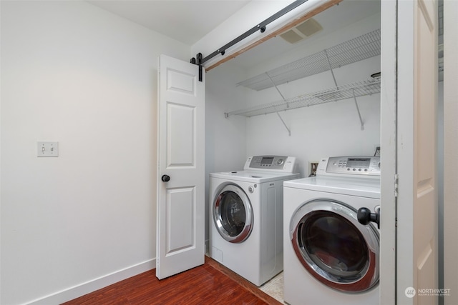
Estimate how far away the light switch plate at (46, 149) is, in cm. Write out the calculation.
Endpoints: (37, 149), (58, 149)
Real size ~ 15.8 cm
Apparent size = 58 - 37 = 21 px
Focal length ~ 200 px
Depth = focal length * real size / apparent size = 200 * 15.8 / 21 = 150.5 cm
